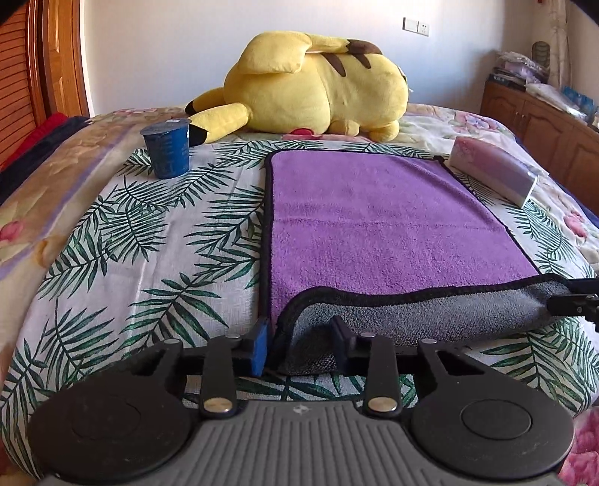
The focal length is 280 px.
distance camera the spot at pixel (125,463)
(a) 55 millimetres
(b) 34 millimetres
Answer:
(b) 34 millimetres
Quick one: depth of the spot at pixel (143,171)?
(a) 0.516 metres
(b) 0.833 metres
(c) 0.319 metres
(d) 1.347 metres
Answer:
(c) 0.319 metres
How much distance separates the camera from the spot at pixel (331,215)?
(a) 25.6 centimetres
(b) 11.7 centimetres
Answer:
(a) 25.6 centimetres
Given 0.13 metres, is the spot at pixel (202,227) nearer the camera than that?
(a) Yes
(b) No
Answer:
(b) No
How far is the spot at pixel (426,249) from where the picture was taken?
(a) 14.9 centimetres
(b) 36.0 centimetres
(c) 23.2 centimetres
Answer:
(c) 23.2 centimetres
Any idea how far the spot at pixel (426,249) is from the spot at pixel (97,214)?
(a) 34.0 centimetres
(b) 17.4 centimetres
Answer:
(a) 34.0 centimetres
